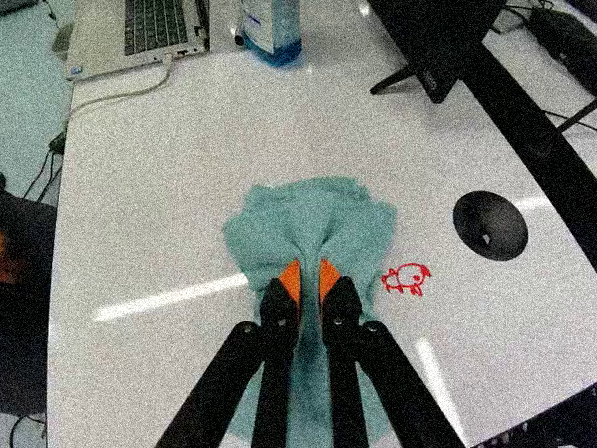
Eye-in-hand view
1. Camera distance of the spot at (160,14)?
Around 38.0 centimetres
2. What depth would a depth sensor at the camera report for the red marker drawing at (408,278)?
Around 24.1 centimetres
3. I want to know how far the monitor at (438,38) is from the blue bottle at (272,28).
Around 21.3 centimetres
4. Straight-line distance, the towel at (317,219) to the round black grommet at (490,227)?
Around 21.7 centimetres
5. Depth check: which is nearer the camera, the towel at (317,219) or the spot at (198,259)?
The towel at (317,219)
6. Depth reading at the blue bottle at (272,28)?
Around 30.2 centimetres
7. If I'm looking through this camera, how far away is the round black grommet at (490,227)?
Around 26.3 centimetres
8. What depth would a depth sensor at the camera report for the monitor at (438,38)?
Around 24.5 centimetres
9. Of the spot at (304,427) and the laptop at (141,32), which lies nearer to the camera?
The spot at (304,427)
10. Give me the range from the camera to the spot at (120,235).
Around 25.1 centimetres
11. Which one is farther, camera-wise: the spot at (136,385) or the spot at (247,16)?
The spot at (247,16)
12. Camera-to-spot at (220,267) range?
Around 24.1 centimetres
